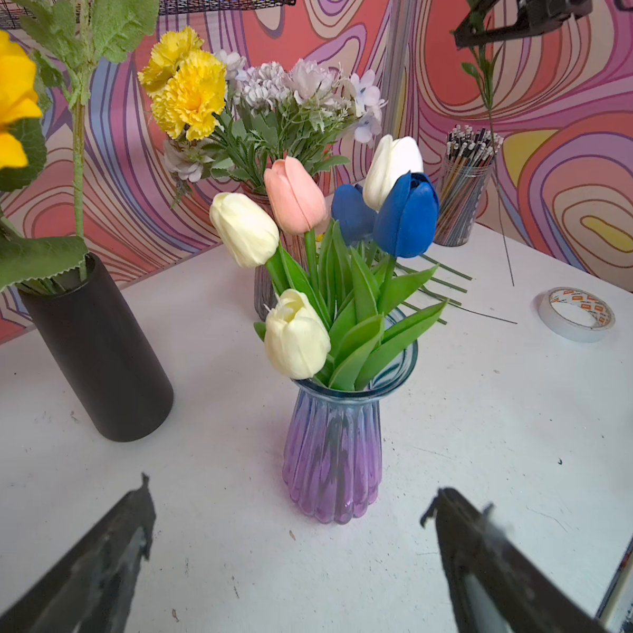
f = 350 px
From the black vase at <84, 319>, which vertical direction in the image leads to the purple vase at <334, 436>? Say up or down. Down
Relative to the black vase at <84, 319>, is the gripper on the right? Yes
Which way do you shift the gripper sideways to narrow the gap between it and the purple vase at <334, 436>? Right
